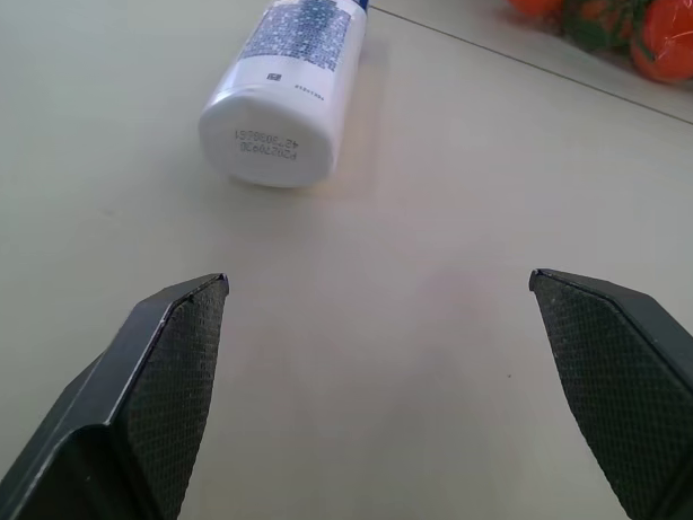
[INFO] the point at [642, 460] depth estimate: 6.5 cm
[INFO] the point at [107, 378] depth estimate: 6.0 cm
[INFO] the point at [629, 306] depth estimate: 7.2 cm
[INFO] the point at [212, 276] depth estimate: 9.2 cm
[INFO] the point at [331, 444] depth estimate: 9.3 cm
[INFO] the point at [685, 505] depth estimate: 5.9 cm
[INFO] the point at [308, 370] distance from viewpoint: 10.4 cm
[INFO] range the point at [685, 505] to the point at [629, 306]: 2.9 cm
